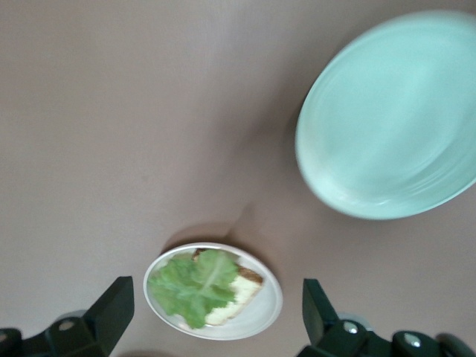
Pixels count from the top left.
pre-approach end effector alignment for the lettuce:
left by 2.4 in / down by 5.0 in
forward distance from the gripper tips along the approach axis to the lettuce:
9.4 in
